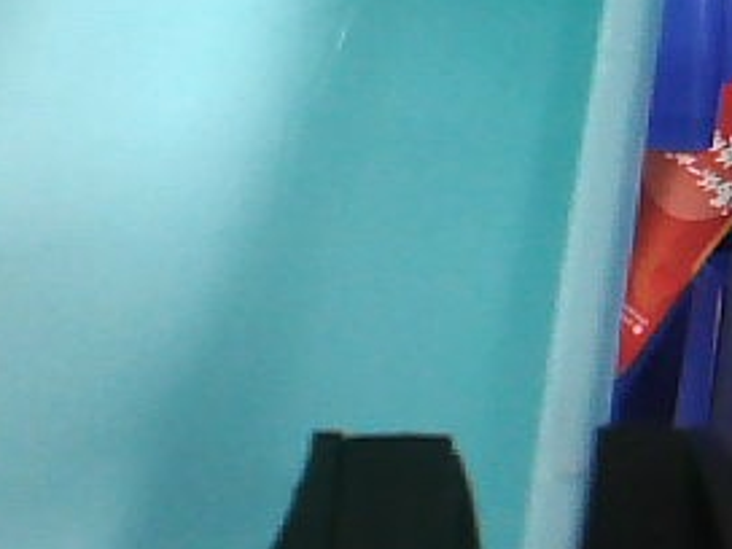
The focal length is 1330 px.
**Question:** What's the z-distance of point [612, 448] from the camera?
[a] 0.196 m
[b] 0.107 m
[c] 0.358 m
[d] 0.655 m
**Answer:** b

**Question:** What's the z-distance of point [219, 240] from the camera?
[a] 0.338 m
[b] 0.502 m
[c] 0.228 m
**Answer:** c

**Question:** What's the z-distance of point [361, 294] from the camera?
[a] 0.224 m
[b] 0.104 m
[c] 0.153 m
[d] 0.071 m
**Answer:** a

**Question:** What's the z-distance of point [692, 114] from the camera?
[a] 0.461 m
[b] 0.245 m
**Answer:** a

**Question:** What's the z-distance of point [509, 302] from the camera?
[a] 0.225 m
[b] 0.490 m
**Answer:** a

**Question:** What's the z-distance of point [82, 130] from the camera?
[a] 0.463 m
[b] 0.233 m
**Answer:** b

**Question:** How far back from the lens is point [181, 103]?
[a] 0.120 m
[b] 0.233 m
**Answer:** b

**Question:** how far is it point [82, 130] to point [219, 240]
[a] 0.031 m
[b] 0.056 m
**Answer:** a

